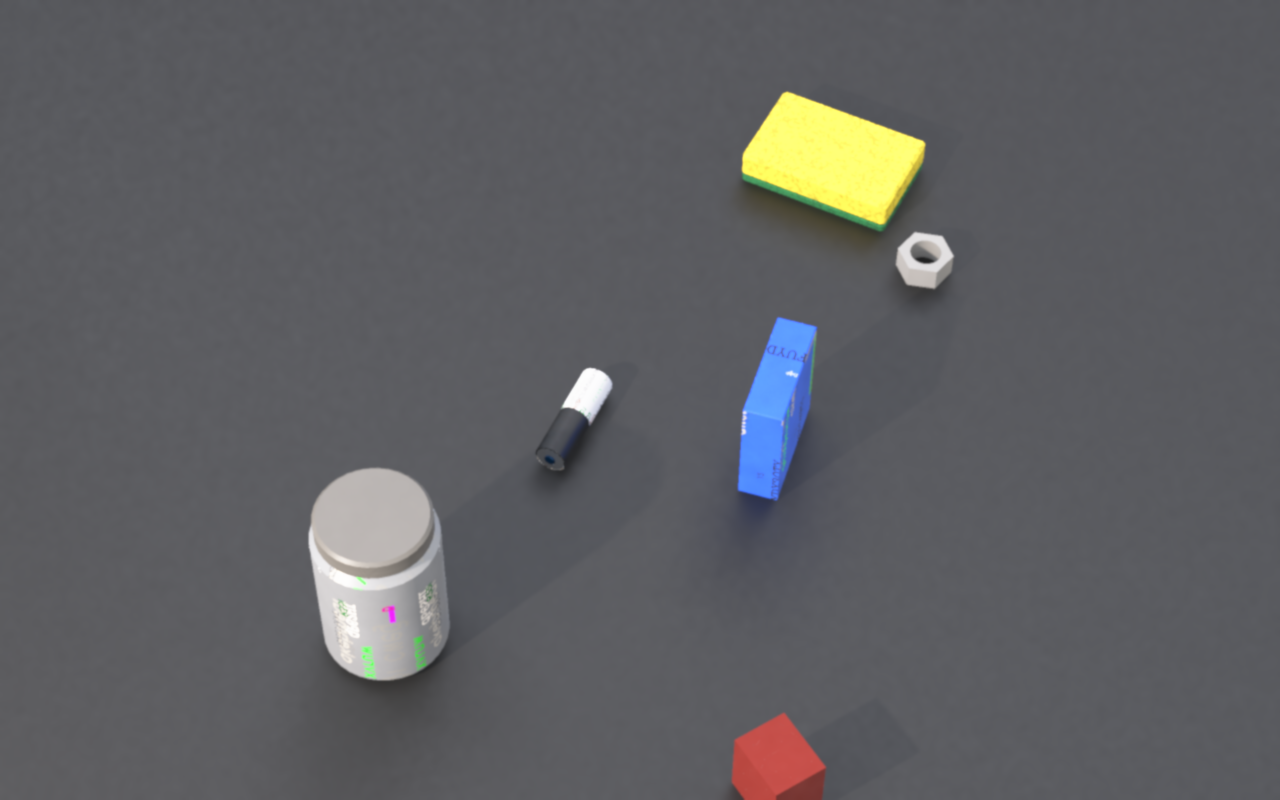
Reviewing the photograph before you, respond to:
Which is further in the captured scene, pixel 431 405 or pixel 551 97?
pixel 551 97

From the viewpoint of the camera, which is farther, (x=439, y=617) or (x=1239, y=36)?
(x=1239, y=36)

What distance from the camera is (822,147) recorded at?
180.0cm

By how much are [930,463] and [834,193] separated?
21.8cm

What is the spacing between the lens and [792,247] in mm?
1778

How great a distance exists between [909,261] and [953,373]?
0.087 m

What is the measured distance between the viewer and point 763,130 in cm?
181.0

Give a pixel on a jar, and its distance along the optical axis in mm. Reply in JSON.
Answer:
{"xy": [379, 573], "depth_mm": 1478}

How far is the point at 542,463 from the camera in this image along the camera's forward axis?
5.456 ft

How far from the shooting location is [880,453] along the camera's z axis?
167.3 centimetres

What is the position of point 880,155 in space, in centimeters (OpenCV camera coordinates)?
(16.4, -16.7, 179.6)

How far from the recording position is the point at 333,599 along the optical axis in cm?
150.7

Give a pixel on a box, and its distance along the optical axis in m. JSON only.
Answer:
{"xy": [776, 408], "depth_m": 1.589}

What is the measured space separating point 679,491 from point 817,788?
0.241 metres

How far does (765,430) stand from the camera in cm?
159.7

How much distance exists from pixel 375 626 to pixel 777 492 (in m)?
0.279

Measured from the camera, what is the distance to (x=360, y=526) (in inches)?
58.54

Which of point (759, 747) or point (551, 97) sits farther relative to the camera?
point (551, 97)

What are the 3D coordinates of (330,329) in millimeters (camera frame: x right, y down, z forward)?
(-203, -46, 1732)
